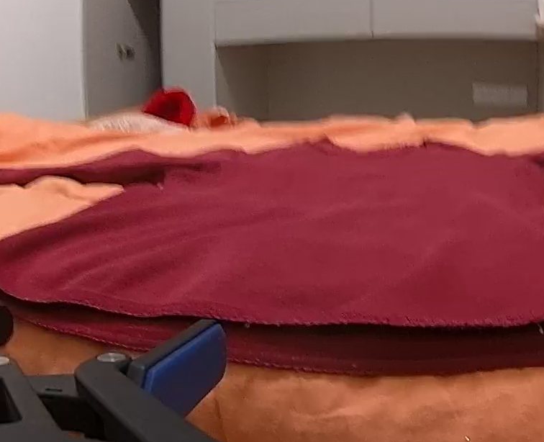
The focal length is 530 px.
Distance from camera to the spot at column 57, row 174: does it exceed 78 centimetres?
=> no
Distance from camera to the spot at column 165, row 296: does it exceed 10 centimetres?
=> yes
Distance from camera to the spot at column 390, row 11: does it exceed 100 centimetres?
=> yes
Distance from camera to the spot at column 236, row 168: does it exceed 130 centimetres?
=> no
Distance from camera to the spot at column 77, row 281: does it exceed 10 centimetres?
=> yes
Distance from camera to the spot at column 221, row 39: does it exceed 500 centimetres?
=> no
